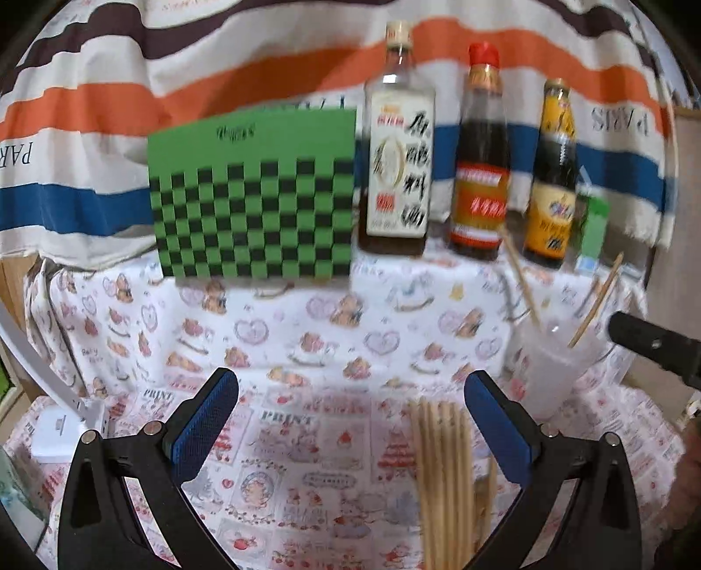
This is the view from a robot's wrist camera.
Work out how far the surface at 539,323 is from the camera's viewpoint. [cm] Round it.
22 cm.
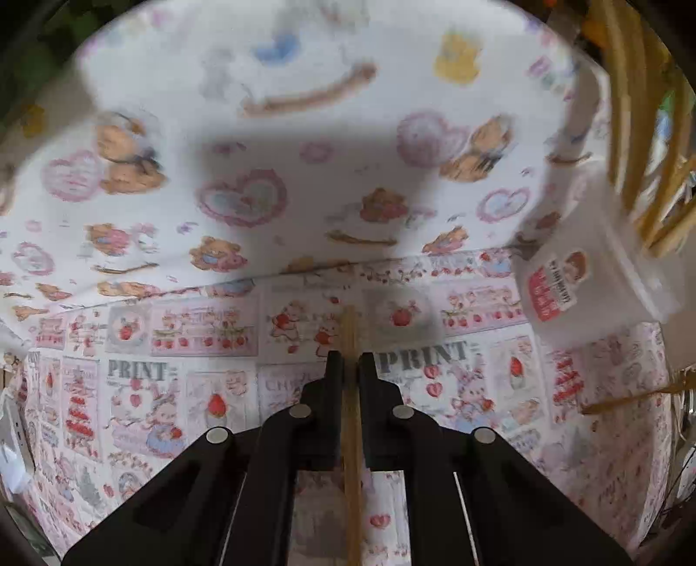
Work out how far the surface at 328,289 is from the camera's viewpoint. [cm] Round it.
15 cm.
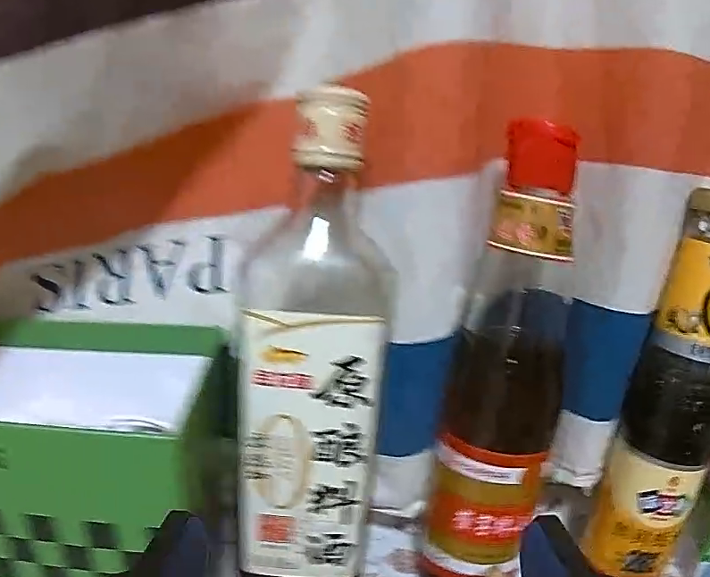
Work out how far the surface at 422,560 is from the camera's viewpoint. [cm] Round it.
28 cm.
